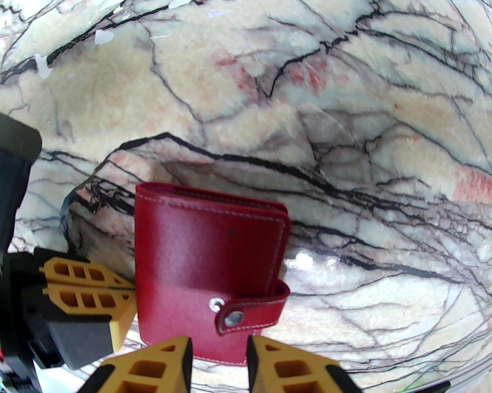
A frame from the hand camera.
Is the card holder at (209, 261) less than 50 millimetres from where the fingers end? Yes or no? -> Yes
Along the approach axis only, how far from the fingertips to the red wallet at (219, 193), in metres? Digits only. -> 0.053
